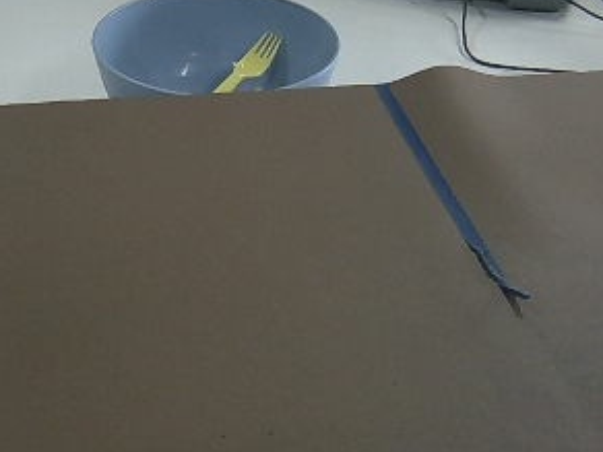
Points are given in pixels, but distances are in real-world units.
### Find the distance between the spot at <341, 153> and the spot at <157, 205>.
Approx. 130 millimeters

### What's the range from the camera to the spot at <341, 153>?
Approx. 623 millimeters

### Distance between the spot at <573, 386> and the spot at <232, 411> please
Approx. 164 millimeters

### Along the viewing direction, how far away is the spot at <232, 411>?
Approx. 437 millimeters

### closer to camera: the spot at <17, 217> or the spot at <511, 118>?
The spot at <17, 217>

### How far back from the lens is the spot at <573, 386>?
Approx. 468 millimeters

